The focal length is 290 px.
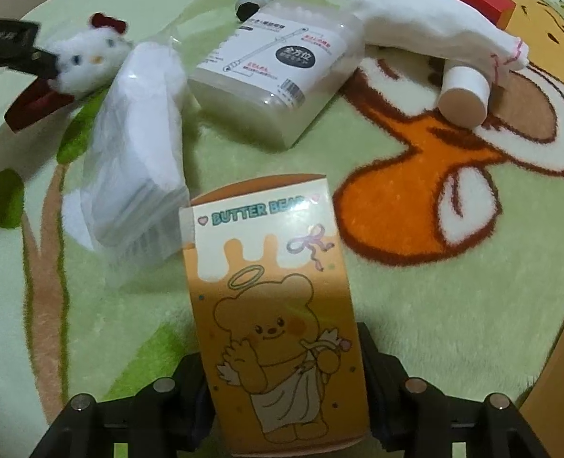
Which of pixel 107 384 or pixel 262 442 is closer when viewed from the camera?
pixel 262 442

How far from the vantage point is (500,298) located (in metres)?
0.108

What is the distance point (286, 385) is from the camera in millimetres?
71

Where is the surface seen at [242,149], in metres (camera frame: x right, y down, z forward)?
(-0.020, -0.040, 0.143)

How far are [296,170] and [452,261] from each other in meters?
0.083

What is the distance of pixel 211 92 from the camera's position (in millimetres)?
130

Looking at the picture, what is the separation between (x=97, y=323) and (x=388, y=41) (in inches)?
8.86

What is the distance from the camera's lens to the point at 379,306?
113 mm

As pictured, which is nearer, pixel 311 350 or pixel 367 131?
pixel 311 350

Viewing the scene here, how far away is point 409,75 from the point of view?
15.4 cm

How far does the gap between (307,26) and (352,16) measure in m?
0.028

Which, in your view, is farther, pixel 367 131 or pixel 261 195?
pixel 367 131

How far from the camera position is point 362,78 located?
0.155 metres

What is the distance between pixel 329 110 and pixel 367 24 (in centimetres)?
6.5

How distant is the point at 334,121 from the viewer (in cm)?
14.5

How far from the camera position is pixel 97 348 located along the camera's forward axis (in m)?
0.117

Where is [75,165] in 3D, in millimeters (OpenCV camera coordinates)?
(-132, -43, 152)

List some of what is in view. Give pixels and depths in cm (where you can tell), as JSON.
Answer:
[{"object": "orange Butter Bear box", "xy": [274, 312], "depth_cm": 7.6}, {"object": "white sock", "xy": [432, 26], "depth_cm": 12.0}, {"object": "white cylinder", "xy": [463, 94], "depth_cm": 12.6}, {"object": "clear swab box", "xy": [280, 69]}]
